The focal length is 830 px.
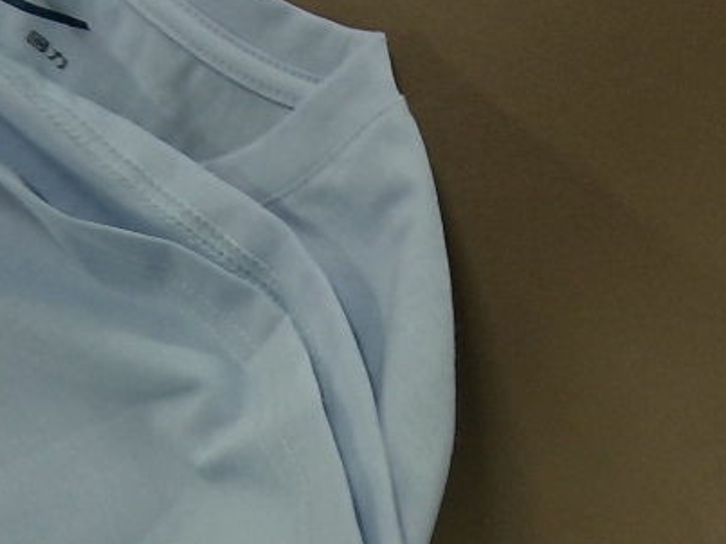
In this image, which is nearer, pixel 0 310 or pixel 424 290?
pixel 424 290

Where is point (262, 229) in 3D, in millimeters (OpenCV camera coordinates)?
(-27, -11, 223)

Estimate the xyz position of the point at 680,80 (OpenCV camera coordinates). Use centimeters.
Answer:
(8.0, -4.8, 21.9)

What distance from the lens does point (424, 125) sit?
22.7 centimetres

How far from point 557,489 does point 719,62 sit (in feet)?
0.39

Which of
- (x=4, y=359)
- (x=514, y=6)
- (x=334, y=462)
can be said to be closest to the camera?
(x=334, y=462)

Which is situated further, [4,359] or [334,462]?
[4,359]

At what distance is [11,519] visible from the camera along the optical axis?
0.806ft

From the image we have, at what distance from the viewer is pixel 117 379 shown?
0.23m

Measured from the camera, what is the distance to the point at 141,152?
0.23 meters

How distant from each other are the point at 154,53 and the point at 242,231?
0.06 meters

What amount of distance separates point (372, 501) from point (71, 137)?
0.417ft

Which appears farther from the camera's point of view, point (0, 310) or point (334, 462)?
point (0, 310)

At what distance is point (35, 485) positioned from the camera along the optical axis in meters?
0.24

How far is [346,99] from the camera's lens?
22.7 centimetres

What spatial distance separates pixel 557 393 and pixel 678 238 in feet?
0.17

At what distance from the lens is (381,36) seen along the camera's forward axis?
0.23m

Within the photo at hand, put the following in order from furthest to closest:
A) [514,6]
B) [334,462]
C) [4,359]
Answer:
[4,359]
[514,6]
[334,462]

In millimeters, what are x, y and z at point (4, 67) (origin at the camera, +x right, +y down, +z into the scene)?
(-102, -58, 231)

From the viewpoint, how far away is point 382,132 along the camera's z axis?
0.23 metres

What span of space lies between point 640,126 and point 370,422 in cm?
10.3

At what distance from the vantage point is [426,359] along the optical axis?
21.2 centimetres

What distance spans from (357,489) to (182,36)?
0.13 metres
